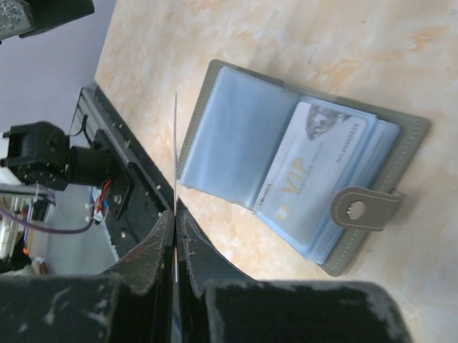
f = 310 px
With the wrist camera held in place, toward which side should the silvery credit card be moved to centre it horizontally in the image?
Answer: Left.
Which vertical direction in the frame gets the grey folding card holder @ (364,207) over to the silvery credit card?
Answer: Up.
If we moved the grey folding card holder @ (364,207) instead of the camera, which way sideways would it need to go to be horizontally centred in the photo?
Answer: Left.
